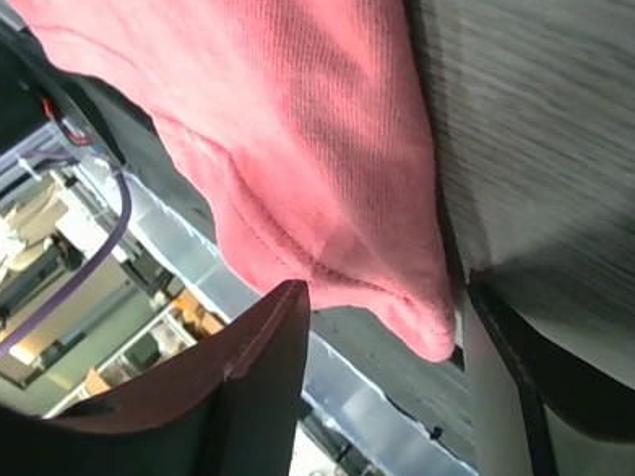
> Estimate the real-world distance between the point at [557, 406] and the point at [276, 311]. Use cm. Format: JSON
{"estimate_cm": 5.8}
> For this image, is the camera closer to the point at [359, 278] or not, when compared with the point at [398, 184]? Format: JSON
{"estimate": false}
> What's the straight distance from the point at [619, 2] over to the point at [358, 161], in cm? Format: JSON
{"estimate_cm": 5.9}
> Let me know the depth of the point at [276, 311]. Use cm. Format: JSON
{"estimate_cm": 11.6}
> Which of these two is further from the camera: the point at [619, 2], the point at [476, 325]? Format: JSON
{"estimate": "point at [476, 325]"}
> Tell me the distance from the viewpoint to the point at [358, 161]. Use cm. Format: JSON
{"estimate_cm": 11.5}
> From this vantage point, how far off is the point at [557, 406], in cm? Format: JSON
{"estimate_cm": 7.0}
